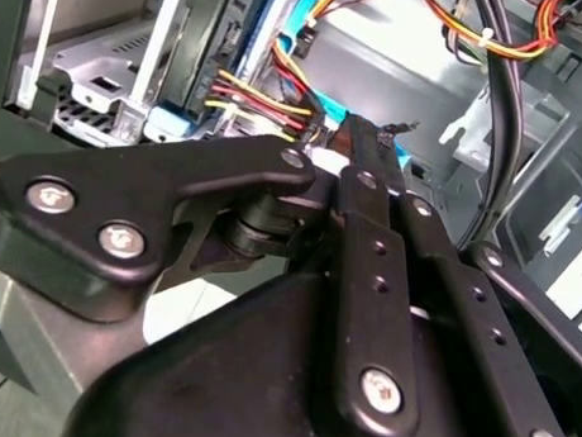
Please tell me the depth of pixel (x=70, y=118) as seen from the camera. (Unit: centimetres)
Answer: 22.0 cm
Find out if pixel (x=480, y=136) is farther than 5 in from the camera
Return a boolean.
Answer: True
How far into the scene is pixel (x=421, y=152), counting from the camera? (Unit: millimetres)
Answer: 369 mm
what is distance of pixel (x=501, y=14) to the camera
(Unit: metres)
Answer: 0.236 m
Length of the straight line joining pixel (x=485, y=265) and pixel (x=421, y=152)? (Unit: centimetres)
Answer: 26.9 cm
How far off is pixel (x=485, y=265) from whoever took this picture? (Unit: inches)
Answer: 4.4 in
